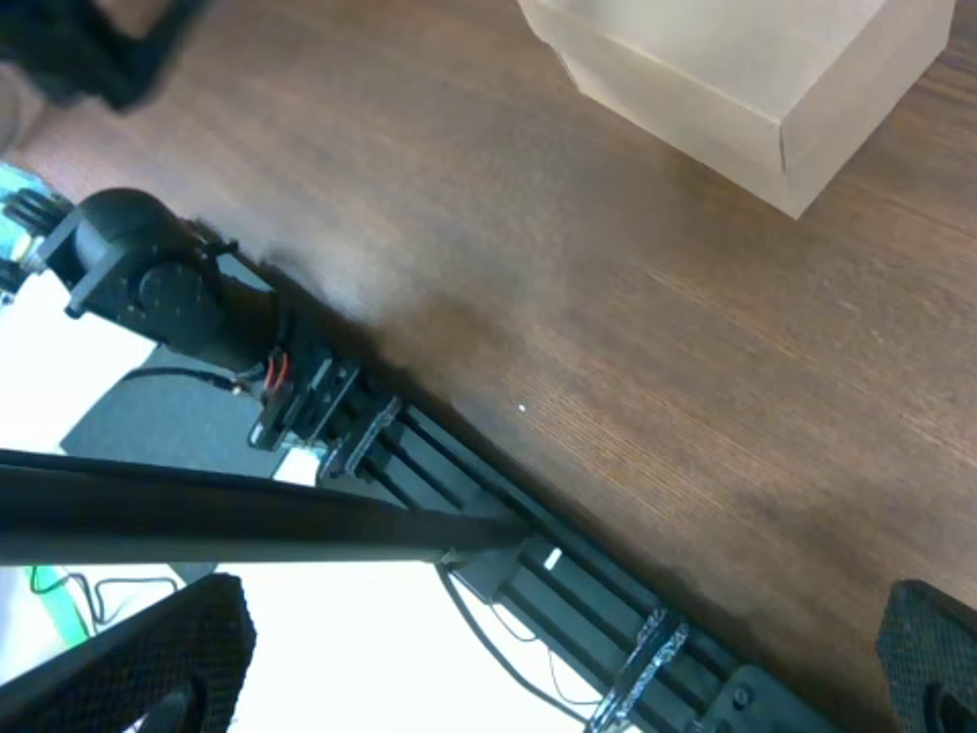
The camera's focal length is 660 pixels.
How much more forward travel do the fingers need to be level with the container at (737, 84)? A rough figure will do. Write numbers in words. Twenty-seven centimetres.
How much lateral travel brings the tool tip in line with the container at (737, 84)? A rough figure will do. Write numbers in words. Eight centimetres right.
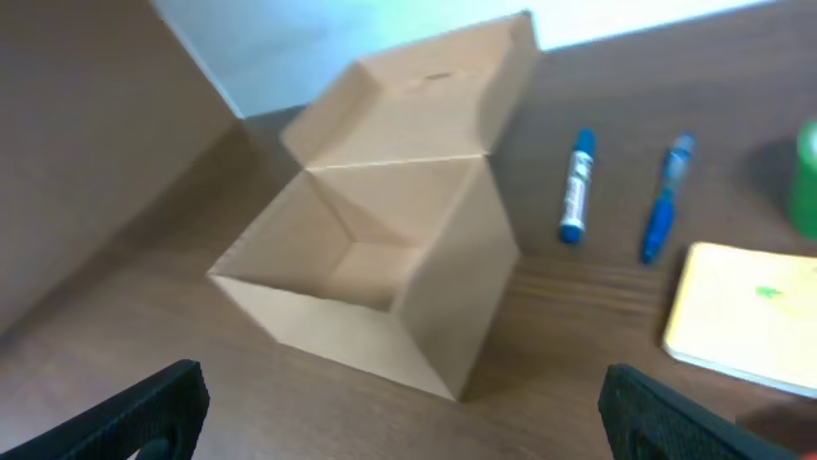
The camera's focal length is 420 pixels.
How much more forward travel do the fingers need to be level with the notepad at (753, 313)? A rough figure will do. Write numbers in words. Eleven centimetres.
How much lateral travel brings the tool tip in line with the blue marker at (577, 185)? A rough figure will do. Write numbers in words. Fourteen centimetres right.
